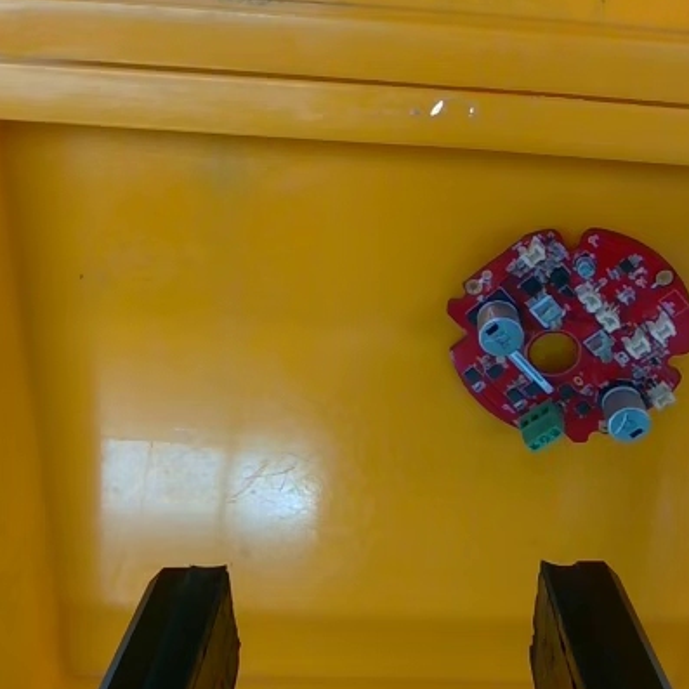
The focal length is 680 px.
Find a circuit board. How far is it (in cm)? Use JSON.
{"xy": [622, 309], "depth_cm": 25.3}
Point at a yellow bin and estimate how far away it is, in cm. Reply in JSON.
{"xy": [254, 78], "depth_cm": 17.3}
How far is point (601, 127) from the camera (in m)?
0.180
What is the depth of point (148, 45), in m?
0.169
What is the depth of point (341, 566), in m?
0.307
